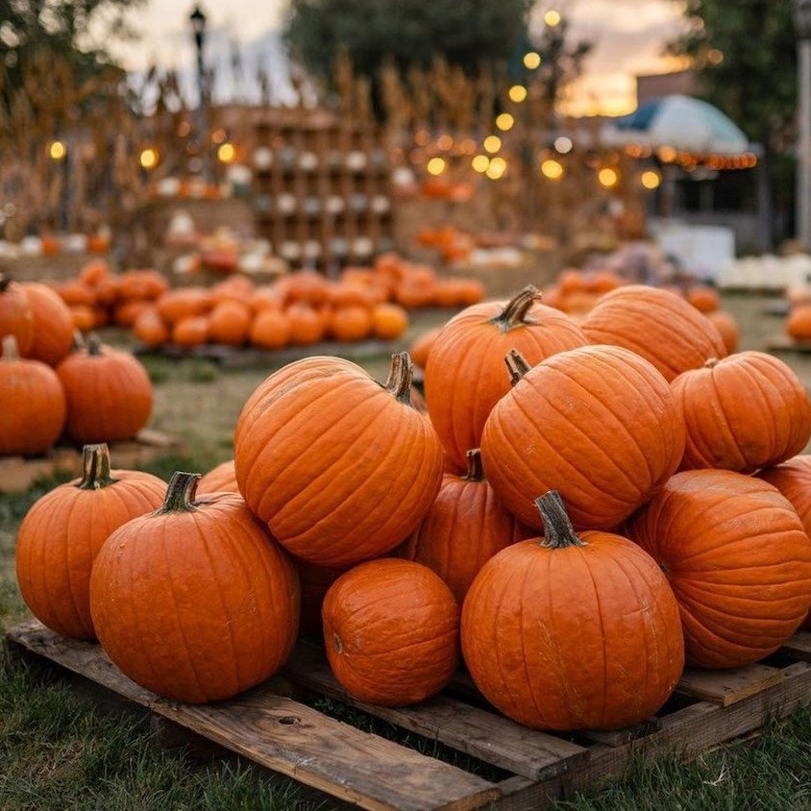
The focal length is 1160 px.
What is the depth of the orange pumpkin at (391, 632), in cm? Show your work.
Opposite edges: (390, 558), (390, 707)
True size: about 29.7 cm
Size in the image = 707 - 558 = 149 px
Distance from the camera = focal length * true size / size in the image = 1160 * 29.7 / 149 = 231.2 cm
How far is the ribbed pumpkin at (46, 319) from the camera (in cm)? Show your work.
Opposite edges: (41, 283), (52, 366)
True size: about 34.6 cm
Size in the image = sqrt((52 - 41)^2 + (366 - 283)^2) = 84 px
Distance from the camera = focal length * true size / size in the image = 1160 * 34.6 / 84 = 477.8 cm
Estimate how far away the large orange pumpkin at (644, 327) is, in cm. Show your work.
Opposite edges: (599, 298), (719, 358)
True size: about 34.6 cm
Size in the image = sqrt((719 - 599)^2 + (358 - 298)^2) = 134 px
Distance from the camera = focal length * true size / size in the image = 1160 * 34.6 / 134 = 299.5 cm
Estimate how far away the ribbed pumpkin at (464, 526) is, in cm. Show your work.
Opposite edges: (482, 464), (401, 553)
True size: about 25.9 cm
Size in the image = sqrt((482 - 401)^2 + (553 - 464)^2) = 120 px
Distance from the camera = focal length * true size / size in the image = 1160 * 25.9 / 120 = 250.4 cm
